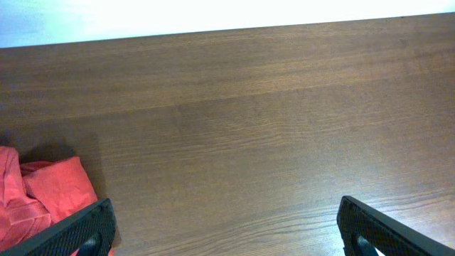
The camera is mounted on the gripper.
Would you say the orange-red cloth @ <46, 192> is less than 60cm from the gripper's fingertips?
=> Yes
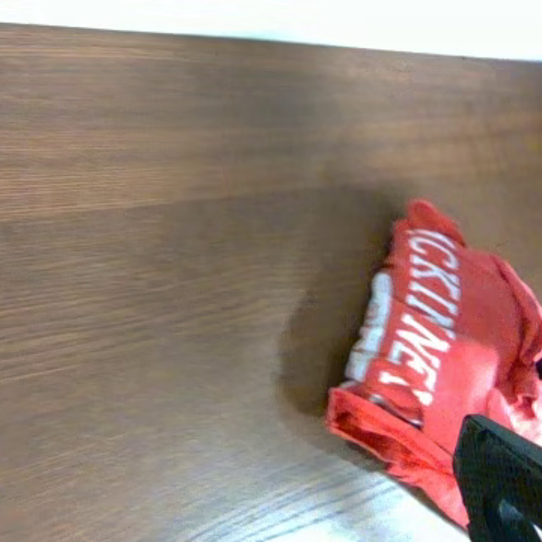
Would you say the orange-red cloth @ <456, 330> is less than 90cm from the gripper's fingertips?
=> Yes
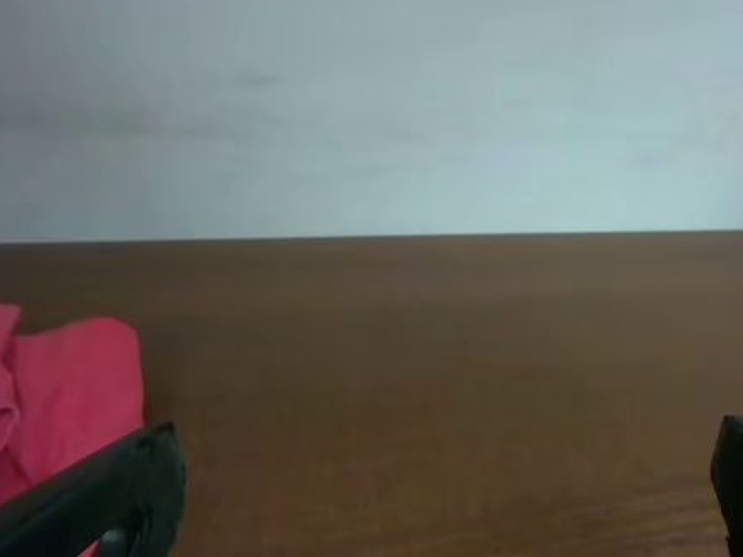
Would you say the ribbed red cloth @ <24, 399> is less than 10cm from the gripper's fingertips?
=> No
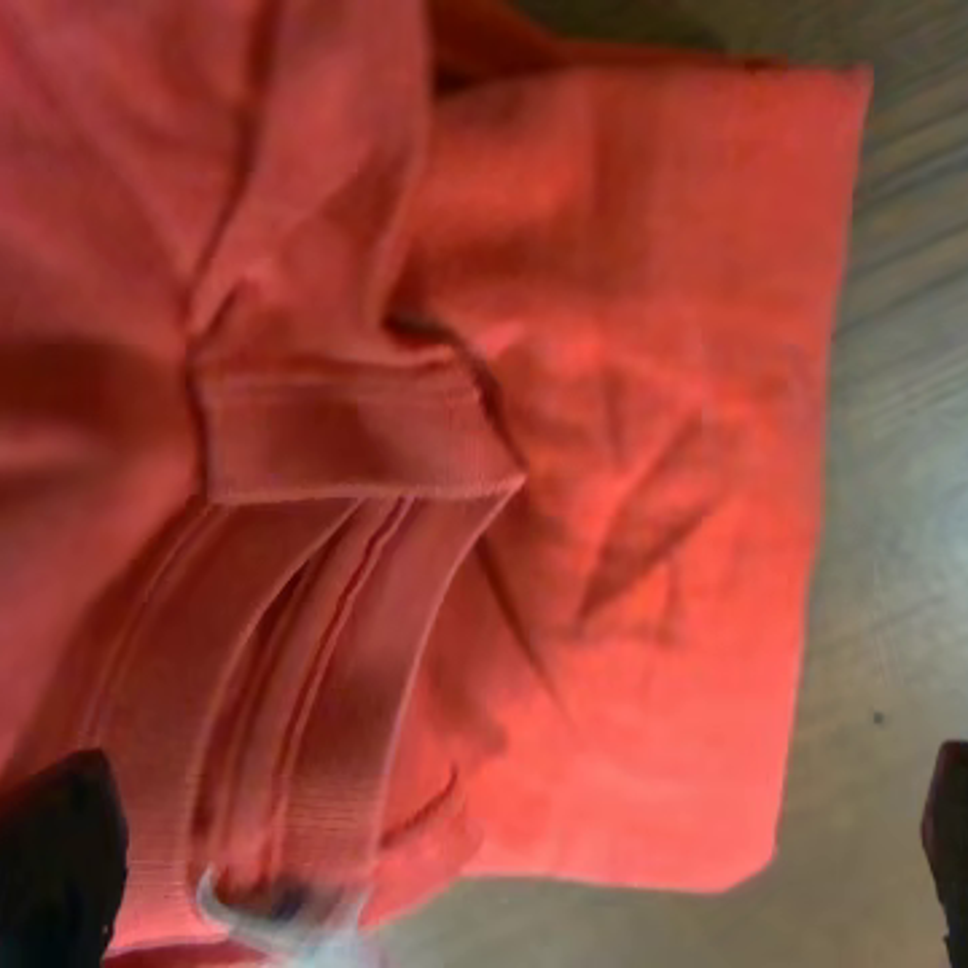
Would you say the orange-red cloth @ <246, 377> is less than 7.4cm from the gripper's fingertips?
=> No
